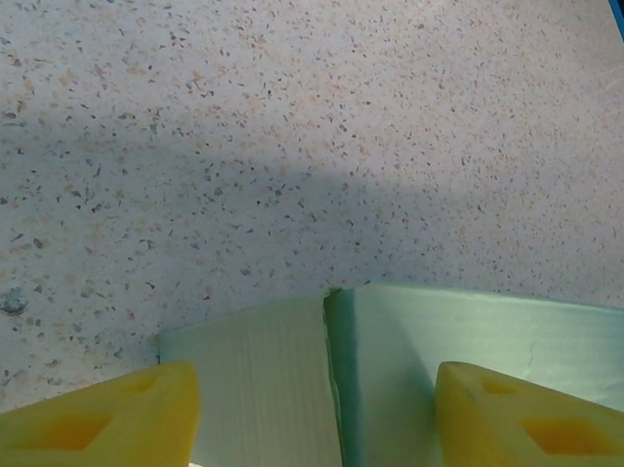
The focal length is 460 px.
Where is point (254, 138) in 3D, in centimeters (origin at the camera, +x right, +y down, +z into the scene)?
(-2.6, -4.3, 20.8)

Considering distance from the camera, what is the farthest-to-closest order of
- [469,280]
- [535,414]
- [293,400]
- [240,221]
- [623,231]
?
1. [623,231]
2. [469,280]
3. [240,221]
4. [293,400]
5. [535,414]

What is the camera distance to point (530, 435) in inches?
2.73

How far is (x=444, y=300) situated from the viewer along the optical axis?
10.6cm

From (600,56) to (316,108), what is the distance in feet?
1.38

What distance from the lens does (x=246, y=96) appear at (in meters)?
0.21

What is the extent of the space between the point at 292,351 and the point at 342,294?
0.02 m

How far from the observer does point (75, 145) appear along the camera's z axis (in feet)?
0.54

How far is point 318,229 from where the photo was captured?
0.22 m

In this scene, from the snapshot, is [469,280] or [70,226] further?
[469,280]

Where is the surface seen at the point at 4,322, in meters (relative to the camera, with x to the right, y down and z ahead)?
(-0.094, 0.027, 0.140)

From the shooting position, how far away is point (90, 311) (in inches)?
6.09

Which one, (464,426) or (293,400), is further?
(293,400)

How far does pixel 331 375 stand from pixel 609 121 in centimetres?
49.1

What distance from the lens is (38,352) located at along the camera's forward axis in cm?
14.4

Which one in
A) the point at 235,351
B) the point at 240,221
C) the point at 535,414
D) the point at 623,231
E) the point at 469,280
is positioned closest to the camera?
the point at 535,414

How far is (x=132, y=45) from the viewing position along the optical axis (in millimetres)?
184

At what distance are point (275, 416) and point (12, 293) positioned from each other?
9.7 cm

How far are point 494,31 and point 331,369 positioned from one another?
1.190 ft

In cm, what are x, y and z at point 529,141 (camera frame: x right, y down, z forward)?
(16.8, -7.1, 35.4)

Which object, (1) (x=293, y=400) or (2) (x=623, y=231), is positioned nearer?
(1) (x=293, y=400)

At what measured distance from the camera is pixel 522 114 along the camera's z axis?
359 millimetres

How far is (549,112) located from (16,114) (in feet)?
1.27
